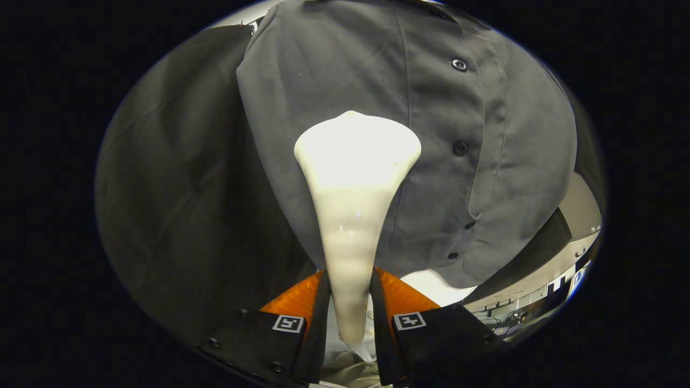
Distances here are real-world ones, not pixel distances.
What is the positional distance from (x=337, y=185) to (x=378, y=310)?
3.94 inches

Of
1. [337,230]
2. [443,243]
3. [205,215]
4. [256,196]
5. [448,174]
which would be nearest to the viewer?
[337,230]

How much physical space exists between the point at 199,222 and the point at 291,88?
0.599m

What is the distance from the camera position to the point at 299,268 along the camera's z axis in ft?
3.885

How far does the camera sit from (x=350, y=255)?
0.123m

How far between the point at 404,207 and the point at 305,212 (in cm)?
11.6

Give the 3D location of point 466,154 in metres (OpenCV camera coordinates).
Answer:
(0.114, -0.053, 0.140)

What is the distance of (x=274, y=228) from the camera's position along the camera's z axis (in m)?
0.954

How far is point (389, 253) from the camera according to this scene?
24.5 cm

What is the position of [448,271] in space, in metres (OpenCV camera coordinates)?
(0.172, 0.141, 0.251)

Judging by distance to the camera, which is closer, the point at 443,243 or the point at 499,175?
the point at 499,175

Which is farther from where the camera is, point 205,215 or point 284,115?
point 205,215

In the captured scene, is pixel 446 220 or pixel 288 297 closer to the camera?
pixel 288 297

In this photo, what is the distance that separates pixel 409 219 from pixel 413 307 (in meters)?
0.137

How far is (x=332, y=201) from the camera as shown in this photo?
0.420ft

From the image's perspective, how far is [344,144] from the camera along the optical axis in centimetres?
13.2

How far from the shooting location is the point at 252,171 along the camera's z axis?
76.5 cm

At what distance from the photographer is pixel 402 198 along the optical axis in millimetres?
189

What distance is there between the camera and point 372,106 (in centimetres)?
13.1

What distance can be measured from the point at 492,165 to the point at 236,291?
0.952 m

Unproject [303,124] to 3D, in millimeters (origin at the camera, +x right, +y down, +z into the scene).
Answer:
(-42, -80, 143)

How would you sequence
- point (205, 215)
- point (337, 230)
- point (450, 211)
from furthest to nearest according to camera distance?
point (205, 215), point (450, 211), point (337, 230)

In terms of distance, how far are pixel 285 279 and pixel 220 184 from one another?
878 millimetres
